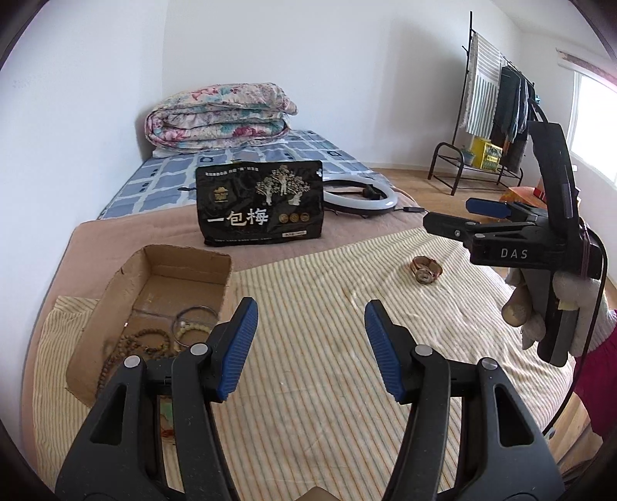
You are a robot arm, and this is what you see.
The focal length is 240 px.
If you could just squeeze the black snack bag located at [260, 204] through an opening, would the brown-strapped wristwatch make it through that same opening?

Yes.

If the left arm grips the brown-strapped wristwatch across its width and the right arm grips the black snack bag located at [260, 204] the same way, which arm's gripper is open wider, left arm or right arm?

Right arm.

Would the centre of the photo get closer to the brown-strapped wristwatch if the brown-strapped wristwatch were nudged slightly leftward?

Yes.

